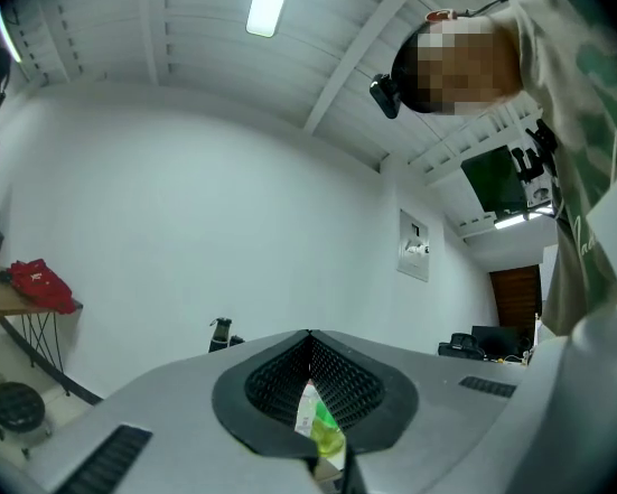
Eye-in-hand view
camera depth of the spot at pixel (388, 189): 1.60 m
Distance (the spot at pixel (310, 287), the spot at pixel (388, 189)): 1.25 m
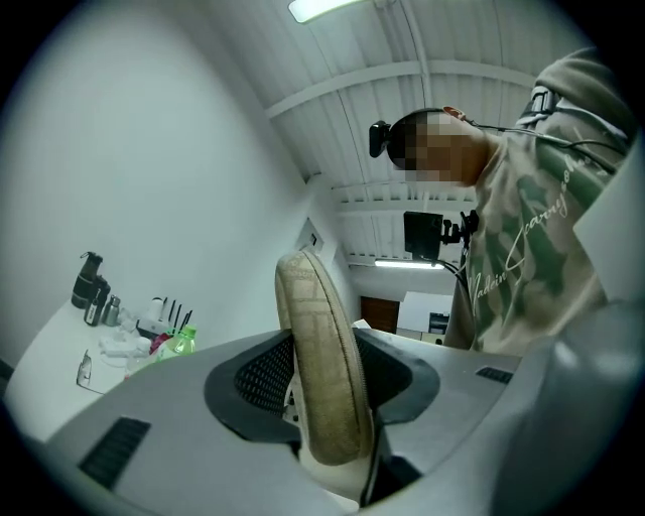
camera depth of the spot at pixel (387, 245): 2.91 m
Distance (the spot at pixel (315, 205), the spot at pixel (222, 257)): 1.16 m
